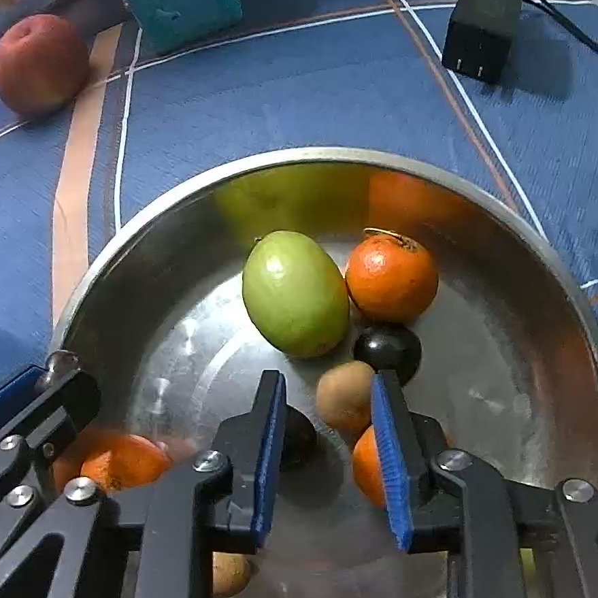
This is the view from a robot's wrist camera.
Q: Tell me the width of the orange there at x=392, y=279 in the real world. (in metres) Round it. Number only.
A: 0.04
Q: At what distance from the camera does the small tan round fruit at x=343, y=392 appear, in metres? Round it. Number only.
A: 0.15
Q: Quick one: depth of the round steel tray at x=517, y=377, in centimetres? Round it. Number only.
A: 16
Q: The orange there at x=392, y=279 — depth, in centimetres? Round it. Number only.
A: 15
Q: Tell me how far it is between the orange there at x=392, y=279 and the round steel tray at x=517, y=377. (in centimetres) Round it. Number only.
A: 7
